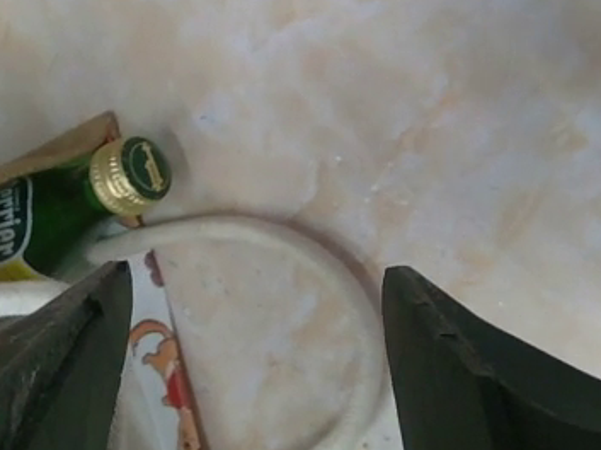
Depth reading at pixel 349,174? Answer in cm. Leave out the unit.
22.5

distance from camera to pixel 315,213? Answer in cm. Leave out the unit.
23.6

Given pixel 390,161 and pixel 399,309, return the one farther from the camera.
pixel 390,161

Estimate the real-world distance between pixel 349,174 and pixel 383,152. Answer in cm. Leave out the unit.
1.5

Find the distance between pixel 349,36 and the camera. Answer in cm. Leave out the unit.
21.4

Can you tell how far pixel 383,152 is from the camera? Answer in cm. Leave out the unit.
21.7

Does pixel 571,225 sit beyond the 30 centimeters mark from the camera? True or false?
False

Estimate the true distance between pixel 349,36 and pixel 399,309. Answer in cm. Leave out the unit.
11.6

